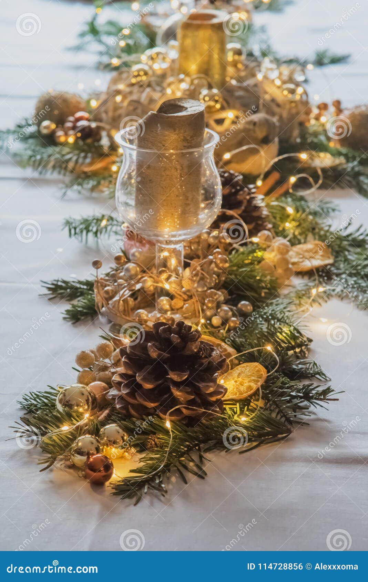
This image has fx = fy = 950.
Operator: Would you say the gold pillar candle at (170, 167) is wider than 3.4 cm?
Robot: yep
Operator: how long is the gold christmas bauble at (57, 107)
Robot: The estimate for the length of the gold christmas bauble at (57, 107) is 8 cm.
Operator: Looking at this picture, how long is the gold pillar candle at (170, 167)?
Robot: Tip to tip, the gold pillar candle at (170, 167) measures about 12 cm.
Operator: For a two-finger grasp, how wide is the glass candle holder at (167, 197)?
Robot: To fit around the glass candle holder at (167, 197), the fingers should spread 10 cm.
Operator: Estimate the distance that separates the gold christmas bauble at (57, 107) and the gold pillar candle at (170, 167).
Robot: Measured point to point, the gold christmas bauble at (57, 107) and the gold pillar candle at (170, 167) are 60 cm apart.
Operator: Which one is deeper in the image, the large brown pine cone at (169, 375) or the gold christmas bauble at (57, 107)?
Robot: Between the gold christmas bauble at (57, 107) and the large brown pine cone at (169, 375), the object deeper in the scene is the gold christmas bauble.
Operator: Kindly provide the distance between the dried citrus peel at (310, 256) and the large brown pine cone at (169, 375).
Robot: A straight line from the dried citrus peel at (310, 256) to the large brown pine cone at (169, 375) would be 33 cm long.
